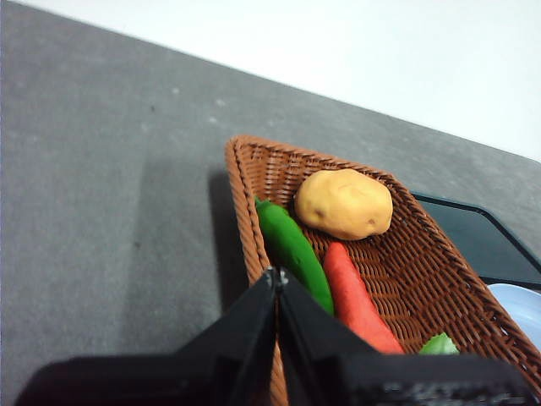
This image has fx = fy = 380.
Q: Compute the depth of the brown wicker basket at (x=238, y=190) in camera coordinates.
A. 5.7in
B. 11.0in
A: B
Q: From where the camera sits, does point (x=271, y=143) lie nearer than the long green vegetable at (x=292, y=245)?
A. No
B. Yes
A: A
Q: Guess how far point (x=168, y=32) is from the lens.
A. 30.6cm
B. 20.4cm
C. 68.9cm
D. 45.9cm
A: C
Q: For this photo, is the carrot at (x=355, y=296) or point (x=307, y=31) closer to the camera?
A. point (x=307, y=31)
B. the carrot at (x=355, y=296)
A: B
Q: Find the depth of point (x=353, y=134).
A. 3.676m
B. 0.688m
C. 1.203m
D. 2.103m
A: B
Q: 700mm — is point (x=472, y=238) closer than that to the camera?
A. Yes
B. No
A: A
